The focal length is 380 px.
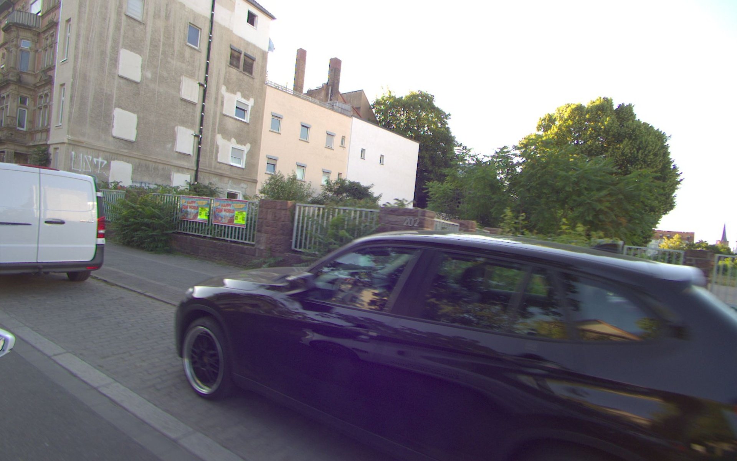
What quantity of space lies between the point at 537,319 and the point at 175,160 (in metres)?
28.9

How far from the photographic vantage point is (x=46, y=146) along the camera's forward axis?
2370 cm

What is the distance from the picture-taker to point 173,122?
26.6 meters

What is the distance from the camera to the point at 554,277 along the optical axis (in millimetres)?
1935

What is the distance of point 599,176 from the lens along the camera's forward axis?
1414 centimetres

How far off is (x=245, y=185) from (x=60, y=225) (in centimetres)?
2708

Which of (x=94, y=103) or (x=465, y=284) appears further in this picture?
(x=94, y=103)

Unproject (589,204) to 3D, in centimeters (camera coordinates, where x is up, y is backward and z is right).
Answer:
(117, -1274, 736)

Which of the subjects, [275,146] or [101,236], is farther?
[275,146]

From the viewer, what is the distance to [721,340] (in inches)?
62.2

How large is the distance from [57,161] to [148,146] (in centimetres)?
498

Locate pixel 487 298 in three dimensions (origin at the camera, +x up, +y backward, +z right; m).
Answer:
(-0.49, -3.32, 1.03)

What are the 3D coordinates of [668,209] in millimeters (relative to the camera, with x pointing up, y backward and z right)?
(3157, -39646, 31266)

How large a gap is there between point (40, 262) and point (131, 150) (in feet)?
73.5

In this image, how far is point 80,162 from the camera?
22.4 meters

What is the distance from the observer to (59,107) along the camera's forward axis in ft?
75.0

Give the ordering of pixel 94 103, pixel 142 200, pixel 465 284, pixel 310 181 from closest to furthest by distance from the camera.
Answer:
pixel 465 284 < pixel 142 200 < pixel 94 103 < pixel 310 181

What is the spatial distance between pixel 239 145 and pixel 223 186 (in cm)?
364

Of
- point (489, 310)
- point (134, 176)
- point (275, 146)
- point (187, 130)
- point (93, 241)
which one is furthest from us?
point (275, 146)

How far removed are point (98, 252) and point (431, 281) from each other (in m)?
6.34

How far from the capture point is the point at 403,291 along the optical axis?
3861 millimetres

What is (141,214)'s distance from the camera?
38.5 feet

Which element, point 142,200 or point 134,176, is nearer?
point 142,200
